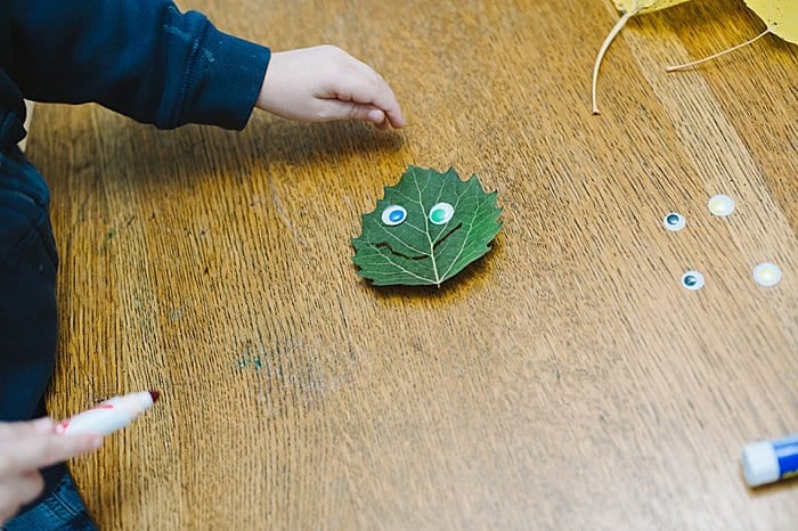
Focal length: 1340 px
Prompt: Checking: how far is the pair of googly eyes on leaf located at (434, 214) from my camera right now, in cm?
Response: About 73.9cm from the camera.

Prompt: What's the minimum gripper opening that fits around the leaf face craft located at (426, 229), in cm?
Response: roughly 8.5cm

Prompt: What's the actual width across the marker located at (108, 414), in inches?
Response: 0.6in or so.

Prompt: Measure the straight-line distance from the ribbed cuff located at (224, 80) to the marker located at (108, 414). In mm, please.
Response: My estimate is 222mm.

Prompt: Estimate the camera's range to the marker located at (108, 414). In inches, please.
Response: The depth is 25.5in.

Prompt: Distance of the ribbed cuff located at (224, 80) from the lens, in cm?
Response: Around 77.5cm.

